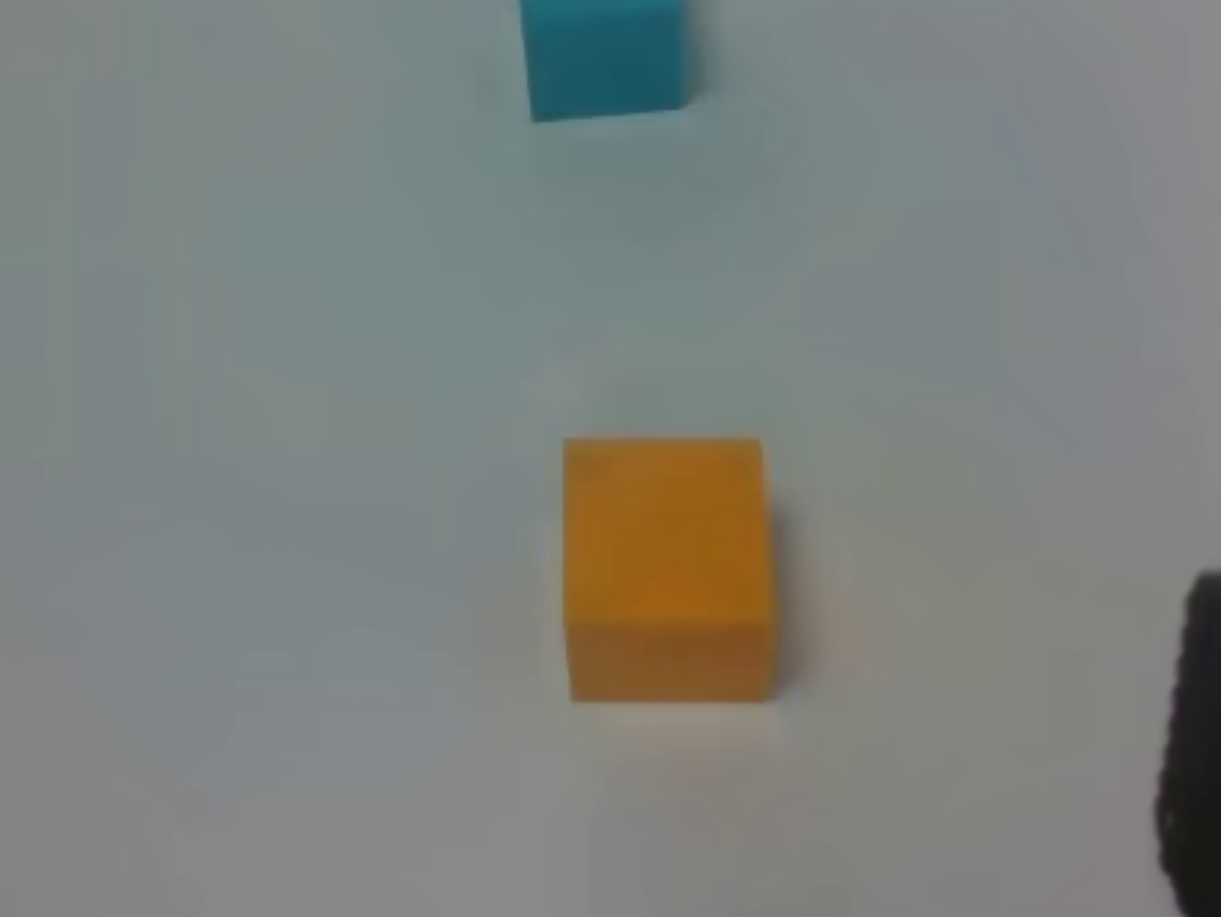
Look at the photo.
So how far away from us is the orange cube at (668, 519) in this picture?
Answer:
Approximately 0.353 m
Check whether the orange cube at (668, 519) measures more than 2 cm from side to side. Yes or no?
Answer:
Yes
